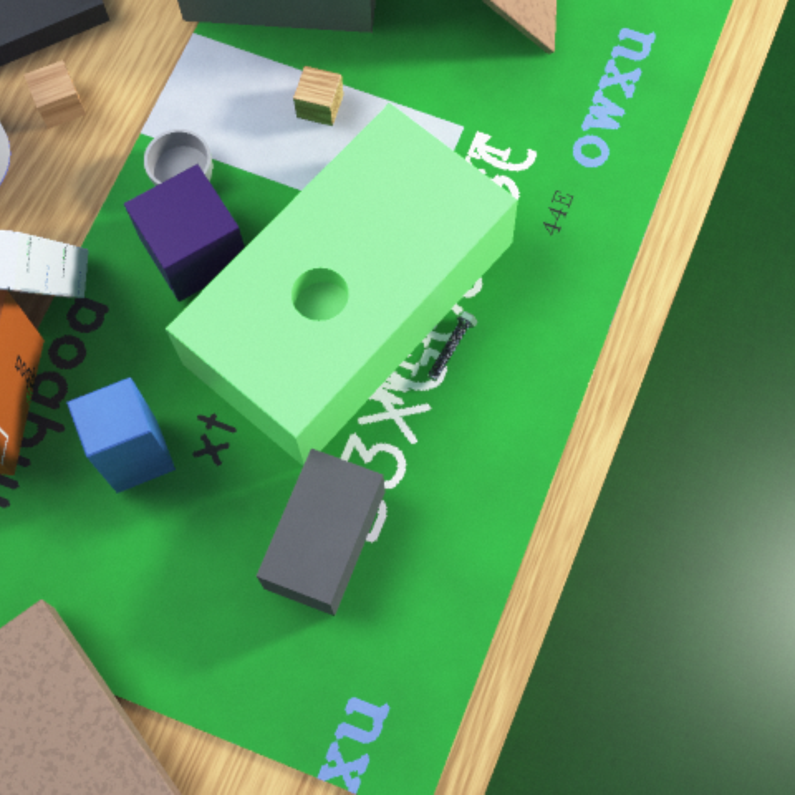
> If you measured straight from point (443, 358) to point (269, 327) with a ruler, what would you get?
9.3 centimeters.
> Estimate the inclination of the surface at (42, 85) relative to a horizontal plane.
0 deg.
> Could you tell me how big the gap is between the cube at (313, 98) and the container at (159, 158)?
5.1 centimeters.
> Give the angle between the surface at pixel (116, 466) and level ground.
90 deg.
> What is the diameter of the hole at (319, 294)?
2.8 centimeters.
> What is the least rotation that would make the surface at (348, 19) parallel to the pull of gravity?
0 deg.
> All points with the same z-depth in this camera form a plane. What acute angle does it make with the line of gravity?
71 deg.
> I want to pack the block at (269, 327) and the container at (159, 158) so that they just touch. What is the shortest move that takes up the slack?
5.9 centimeters.
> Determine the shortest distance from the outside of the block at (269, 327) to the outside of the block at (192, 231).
1.3 centimeters.
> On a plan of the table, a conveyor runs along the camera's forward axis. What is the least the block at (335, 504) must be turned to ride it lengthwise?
25 deg.
